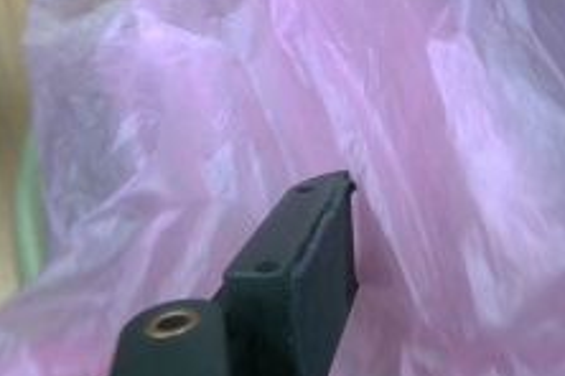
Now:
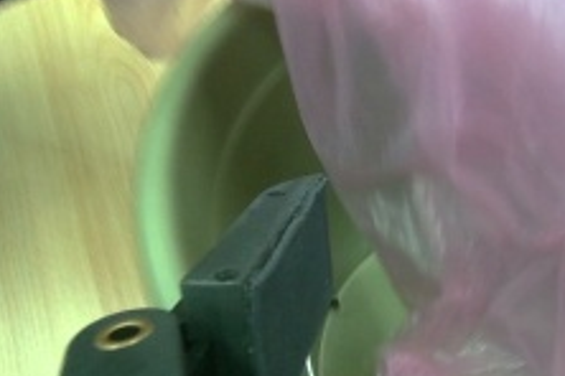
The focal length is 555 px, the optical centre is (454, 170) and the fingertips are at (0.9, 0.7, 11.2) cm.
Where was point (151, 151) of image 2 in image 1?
[27, 148]
